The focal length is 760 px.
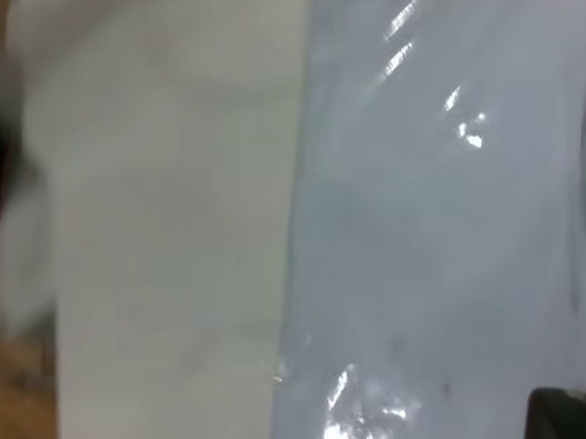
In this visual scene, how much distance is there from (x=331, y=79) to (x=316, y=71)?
11 millimetres

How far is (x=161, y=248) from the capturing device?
0.34 meters

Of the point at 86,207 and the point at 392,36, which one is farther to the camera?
the point at 86,207

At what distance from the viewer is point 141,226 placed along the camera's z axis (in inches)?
14.09

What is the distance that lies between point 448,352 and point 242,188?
142 millimetres

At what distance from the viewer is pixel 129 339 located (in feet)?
1.09

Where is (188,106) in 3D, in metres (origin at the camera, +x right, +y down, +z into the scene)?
(-0.051, -0.055, 0.371)

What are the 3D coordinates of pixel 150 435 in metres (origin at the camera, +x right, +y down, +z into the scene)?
(-0.057, 0.086, 0.302)

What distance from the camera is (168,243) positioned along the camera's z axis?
0.34 metres

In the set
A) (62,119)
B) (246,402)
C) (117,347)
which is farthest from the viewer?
(62,119)

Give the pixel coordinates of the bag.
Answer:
[427, 243]

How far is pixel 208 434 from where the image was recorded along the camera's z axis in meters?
0.28

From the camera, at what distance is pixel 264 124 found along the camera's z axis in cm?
33.2

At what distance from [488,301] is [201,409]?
13.2cm

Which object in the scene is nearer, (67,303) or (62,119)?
(67,303)

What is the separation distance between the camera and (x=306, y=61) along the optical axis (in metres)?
0.33

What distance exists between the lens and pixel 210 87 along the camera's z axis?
36.7 cm

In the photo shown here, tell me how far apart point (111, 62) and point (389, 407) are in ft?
0.96
